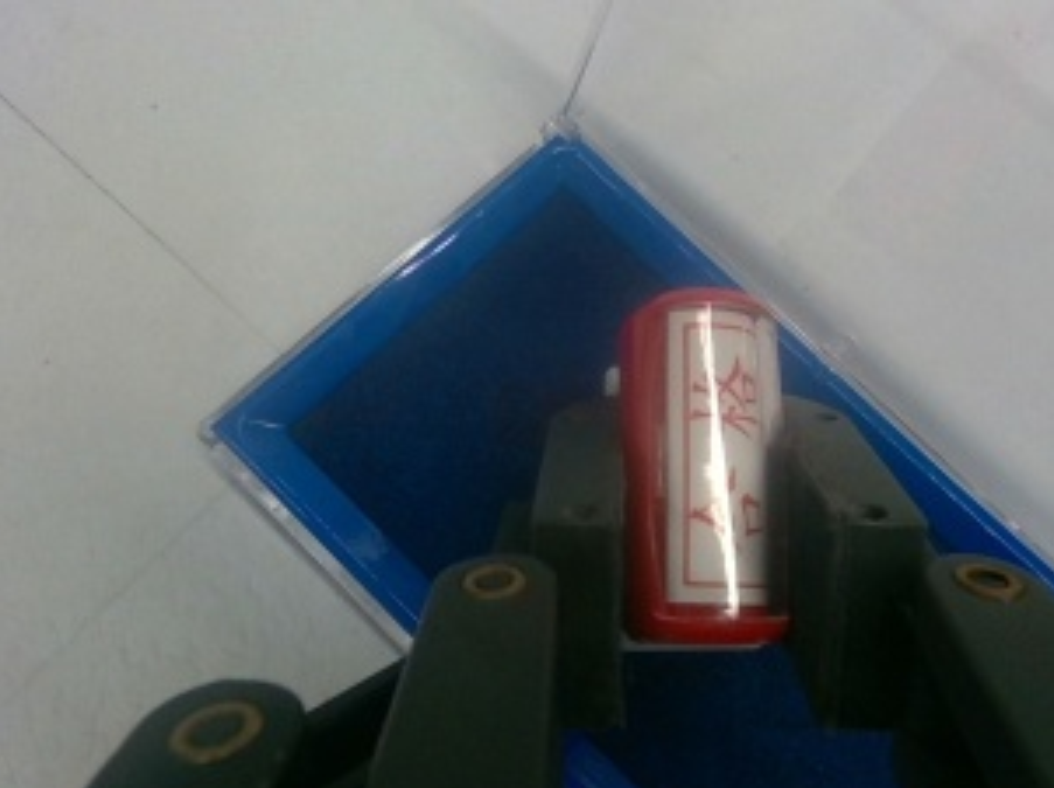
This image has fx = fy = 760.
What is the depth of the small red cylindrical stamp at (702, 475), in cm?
9.4
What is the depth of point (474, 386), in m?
0.13
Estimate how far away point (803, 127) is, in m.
0.17
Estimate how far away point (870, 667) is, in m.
0.08
